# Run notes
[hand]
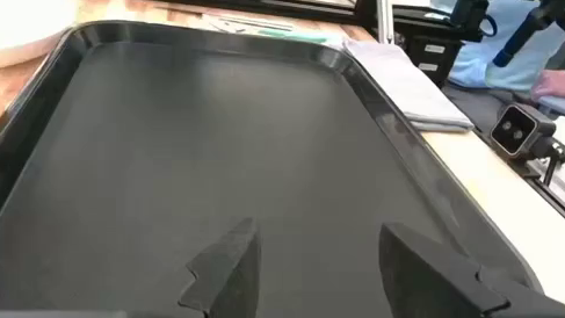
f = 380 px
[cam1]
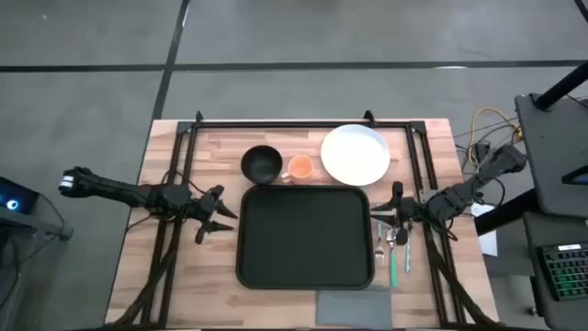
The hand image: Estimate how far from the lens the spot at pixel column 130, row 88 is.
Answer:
~0.328 meters
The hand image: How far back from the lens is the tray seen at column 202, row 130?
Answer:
~0.301 meters
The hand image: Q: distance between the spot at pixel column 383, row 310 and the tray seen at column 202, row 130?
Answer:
~0.186 meters
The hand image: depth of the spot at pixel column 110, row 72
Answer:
~0.341 meters
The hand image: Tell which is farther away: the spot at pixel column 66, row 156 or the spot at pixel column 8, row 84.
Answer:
the spot at pixel column 8, row 84
